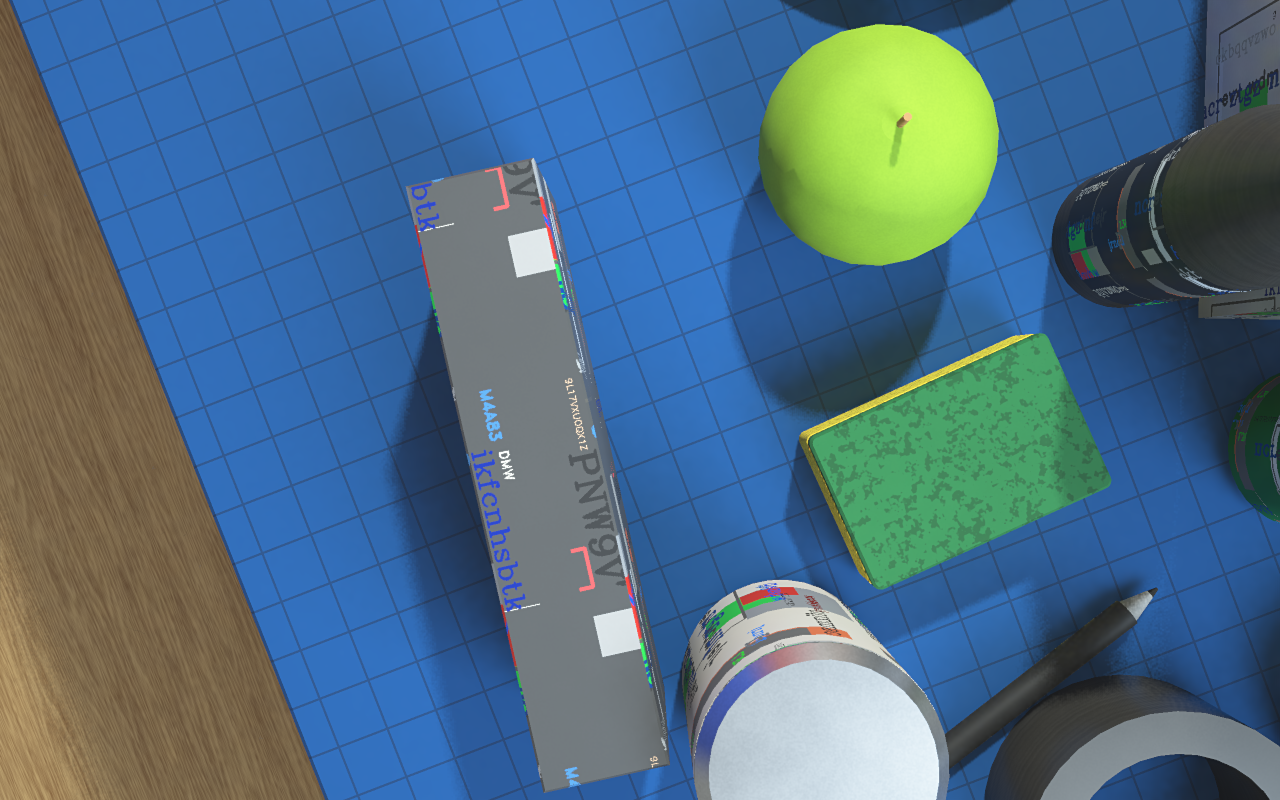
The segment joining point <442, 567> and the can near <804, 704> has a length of 166 millimeters.
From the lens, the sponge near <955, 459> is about 408 millimeters away.
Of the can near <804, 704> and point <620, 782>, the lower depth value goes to the can near <804, 704>.
